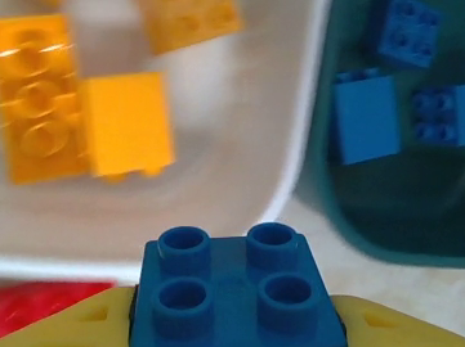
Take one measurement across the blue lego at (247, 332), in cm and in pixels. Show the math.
True span ≈ 3.1 cm
Opposite edges: (132, 332), (343, 332)
Apparent span = 343 - 132 = 211 px
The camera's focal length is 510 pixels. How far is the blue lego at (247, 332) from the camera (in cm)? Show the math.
Distance from the camera = focal length * true span / apparent span = 510 * 3.1 / 211 = 7.5 cm
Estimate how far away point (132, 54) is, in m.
0.23
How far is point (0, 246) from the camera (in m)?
0.17
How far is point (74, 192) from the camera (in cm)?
22.7
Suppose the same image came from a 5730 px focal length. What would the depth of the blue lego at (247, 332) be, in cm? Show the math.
Distance from the camera = focal length * true span / apparent span = 5730 * 3.1 / 211 = 84.2 cm
